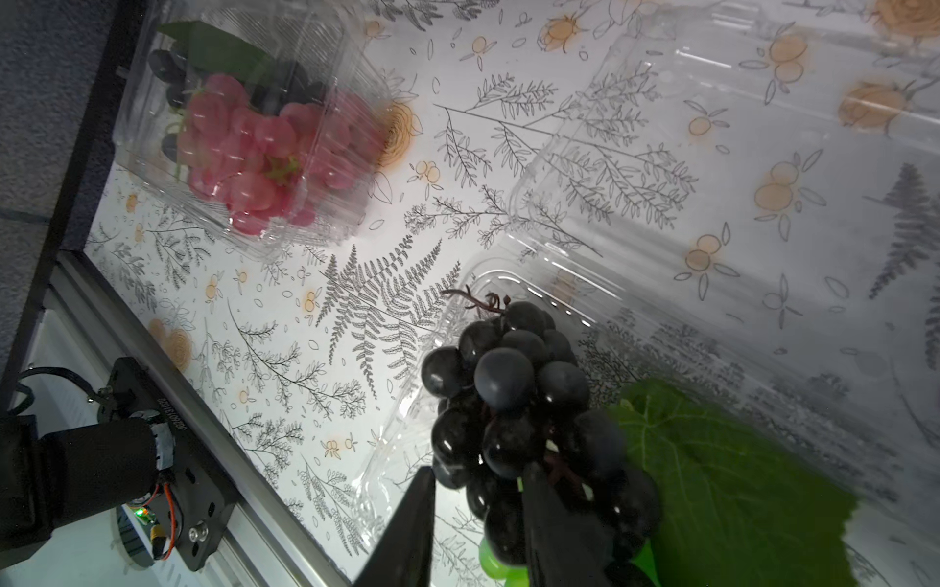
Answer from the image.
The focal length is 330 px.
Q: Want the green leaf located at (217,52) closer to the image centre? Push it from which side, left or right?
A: left
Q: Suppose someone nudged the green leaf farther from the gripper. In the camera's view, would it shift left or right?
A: left
